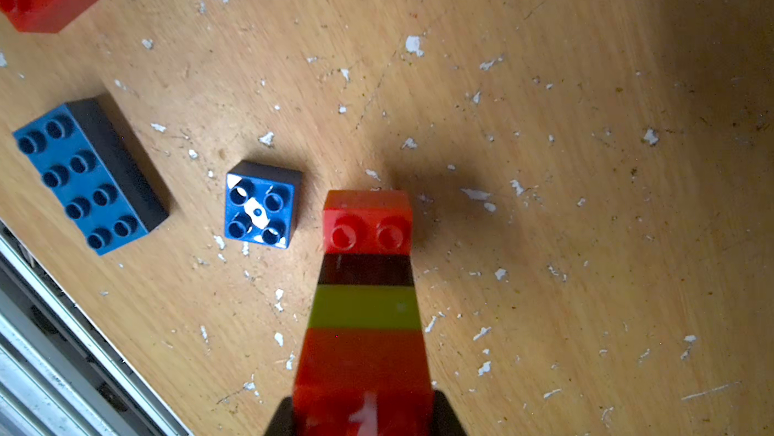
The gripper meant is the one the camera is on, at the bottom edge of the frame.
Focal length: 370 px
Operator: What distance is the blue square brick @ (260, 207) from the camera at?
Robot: Roughly 16.9cm from the viewpoint.
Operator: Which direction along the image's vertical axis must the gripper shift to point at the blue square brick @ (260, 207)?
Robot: Nudge it up.
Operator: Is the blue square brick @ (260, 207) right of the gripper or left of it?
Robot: The answer is left.
